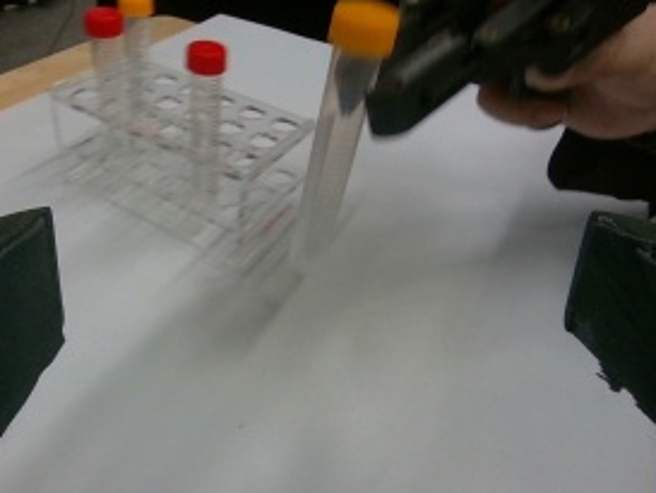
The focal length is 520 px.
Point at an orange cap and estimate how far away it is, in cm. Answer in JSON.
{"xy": [364, 18], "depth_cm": 16.0}
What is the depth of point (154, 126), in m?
0.313
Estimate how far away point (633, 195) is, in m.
0.323
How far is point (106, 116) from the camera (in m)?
0.318
